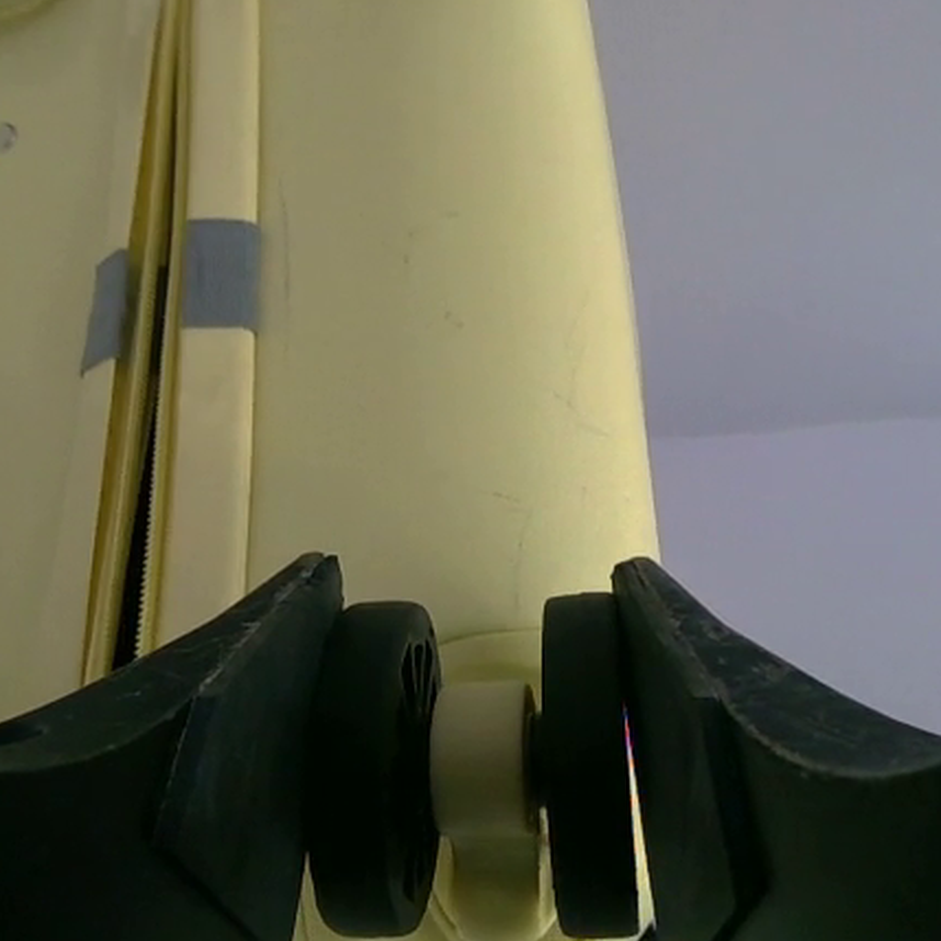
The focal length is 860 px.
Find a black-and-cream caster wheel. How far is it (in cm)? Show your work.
Pixel: (371, 834)
Opposite edges: (370, 937), (374, 604)
Apparent size = √((374 − 370)² + (937 − 604)²) = 333 px
Actual size ≈ 5.0 cm
Distance from the camera = focal length × actual size ÷ apparent size = 860 × 5.0 ÷ 333 = 12.9 cm
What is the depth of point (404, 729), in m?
0.134
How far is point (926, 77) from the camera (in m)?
0.558
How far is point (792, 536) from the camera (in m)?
0.990
